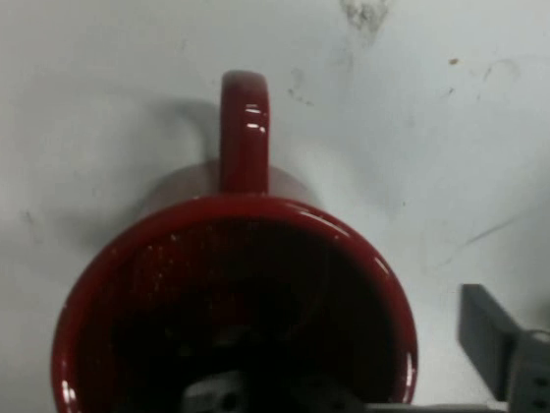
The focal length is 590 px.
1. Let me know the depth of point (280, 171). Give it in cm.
22.6 cm
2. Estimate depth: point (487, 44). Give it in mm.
224 mm
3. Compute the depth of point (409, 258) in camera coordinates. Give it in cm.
24.7 cm
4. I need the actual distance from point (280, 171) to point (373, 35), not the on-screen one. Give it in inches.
2.4 in
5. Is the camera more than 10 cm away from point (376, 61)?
yes
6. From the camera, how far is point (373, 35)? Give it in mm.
219 mm
